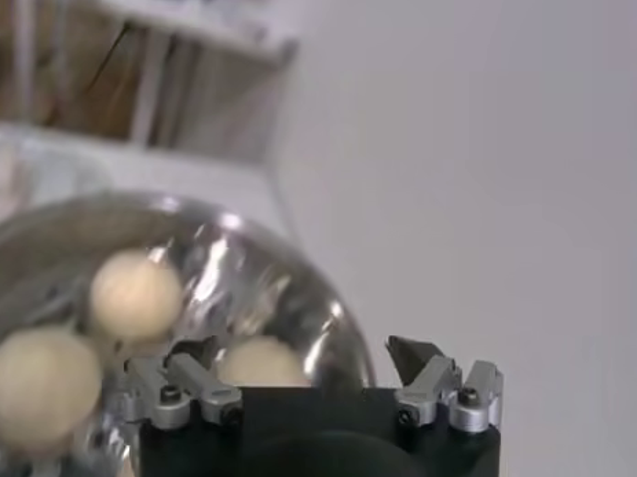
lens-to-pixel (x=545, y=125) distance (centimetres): 41.1
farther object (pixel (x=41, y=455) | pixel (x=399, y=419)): pixel (x=41, y=455)
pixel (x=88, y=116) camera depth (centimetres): 182.0
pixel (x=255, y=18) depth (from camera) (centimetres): 89.6
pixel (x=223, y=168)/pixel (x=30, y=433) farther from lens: pixel (x=223, y=168)
